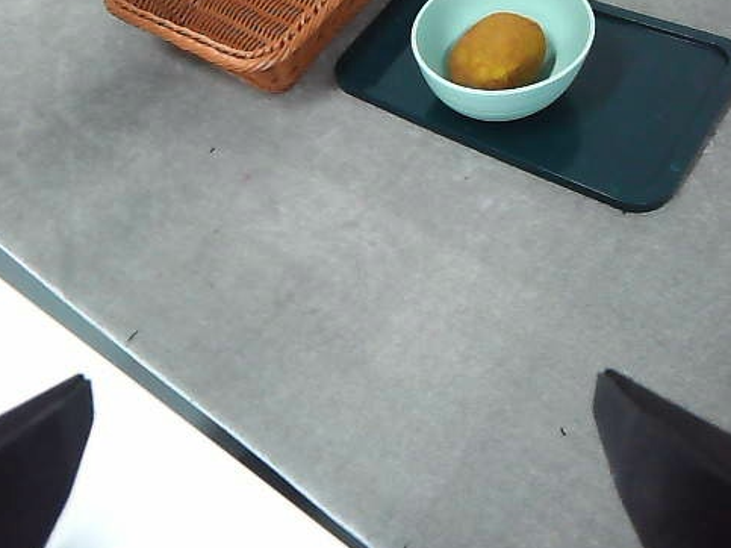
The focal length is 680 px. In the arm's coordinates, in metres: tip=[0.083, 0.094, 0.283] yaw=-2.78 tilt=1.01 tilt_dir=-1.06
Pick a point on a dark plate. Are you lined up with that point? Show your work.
Dark plate: at (656, 126)
Where the gripper would land if lowered straight down: below the picture
Offset right in the picture ≈ 0.154 m
Offset up in the picture ≈ 0.279 m
Picture right, in the arm's axes = (cos(yaw), sin(yaw)) = (cos(-2.78), sin(-2.78)) = (-0.935, -0.354)
Picture up, in the arm's axes = (-sin(yaw), cos(yaw)) = (0.354, -0.935)
Move = offset right · picture right + offset up · picture up = 0.154 · (-0.935, -0.354) + 0.279 · (0.354, -0.935) = (-0.045, -0.315) m
New position = tip + move = (0.083, 0.094) + (-0.045, -0.315) = (0.038, -0.221) m
Distance to move = √((-0.045)² + (-0.315)²) = 0.318 m
Lined up (within 0.02 m)? 0.318 ≥ 0.02, so no
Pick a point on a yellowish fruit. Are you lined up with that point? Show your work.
Yellowish fruit: at (495, 50)
Where the gripper would land if lowered straight down: below the picture
Offset right in the picture ≈ 0.055 m
Offset up in the picture ≈ 0.319 m
Picture right, in the arm's axes = (cos(yaw), sin(yaw)) = (cos(-2.78), sin(-2.78)) = (-0.935, -0.354)
Picture up, in the arm's axes = (-sin(yaw), cos(yaw)) = (0.354, -0.935)
Move = offset right · picture right + offset up · picture up = 0.055 · (-0.935, -0.354) + 0.319 · (0.354, -0.935) = (0.062, -0.318) m
New position = tip + move = (0.083, 0.094) + (0.062, -0.318) = (0.145, -0.224) m
Distance to move = √(0.062² + (-0.318)²) = 0.324 m
Lined up (within 0.02 m)? 0.324 ≥ 0.02, so no
